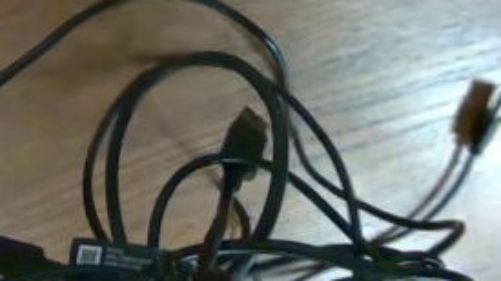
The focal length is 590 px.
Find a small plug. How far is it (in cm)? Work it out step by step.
Pixel: (481, 108)
Opposite edges: (463, 145), (494, 87)
Span in the image = √((494 − 463)² + (145 − 87)²) = 66 px
Physical span ≈ 3.3 cm
Depth = focal length × physical span / span in the image = 590 × 3.3 / 66 = 29.5 cm
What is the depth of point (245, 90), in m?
0.253
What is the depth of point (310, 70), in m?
0.259
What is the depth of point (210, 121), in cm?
25.4
